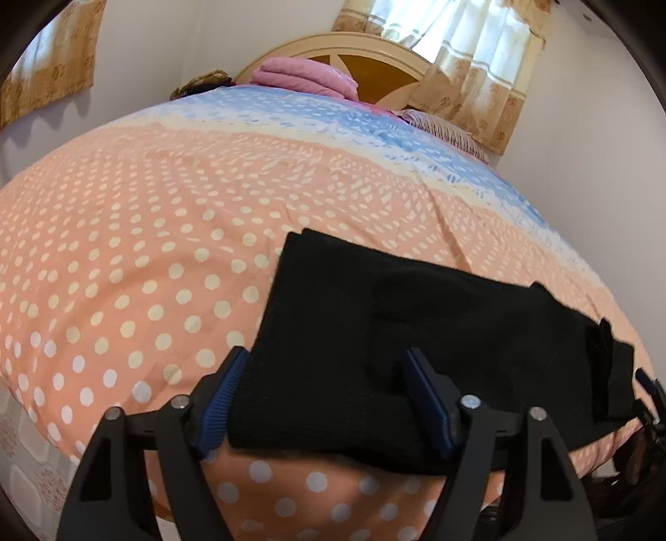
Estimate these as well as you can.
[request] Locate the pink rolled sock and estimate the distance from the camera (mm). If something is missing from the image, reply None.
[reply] None
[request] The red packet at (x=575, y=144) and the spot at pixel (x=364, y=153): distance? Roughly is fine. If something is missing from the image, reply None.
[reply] None
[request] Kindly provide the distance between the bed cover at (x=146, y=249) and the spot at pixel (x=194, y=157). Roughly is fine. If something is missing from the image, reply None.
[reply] 169mm
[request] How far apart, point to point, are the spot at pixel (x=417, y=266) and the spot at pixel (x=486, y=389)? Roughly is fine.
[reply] 90mm
